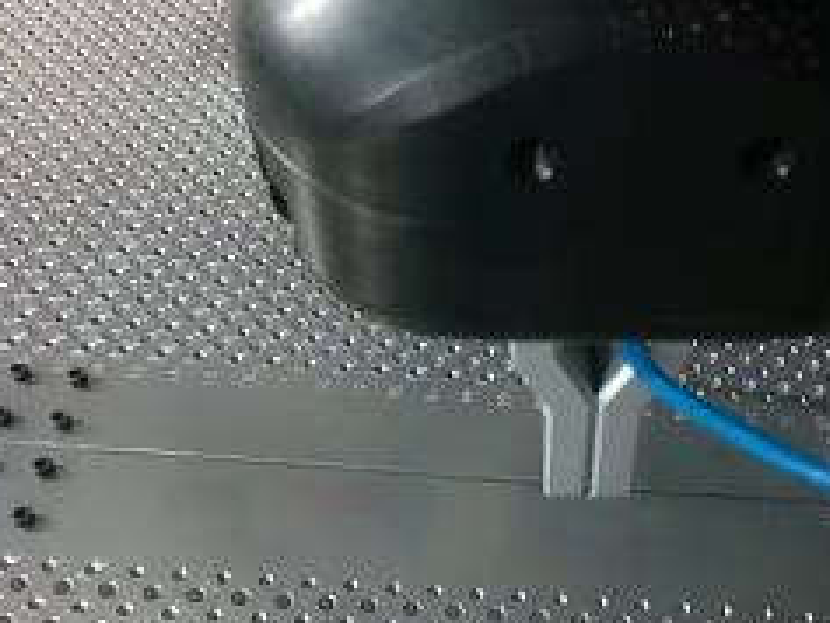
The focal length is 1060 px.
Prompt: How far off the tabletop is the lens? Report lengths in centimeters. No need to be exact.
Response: 44

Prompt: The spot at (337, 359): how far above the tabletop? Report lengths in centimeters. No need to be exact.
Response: 0

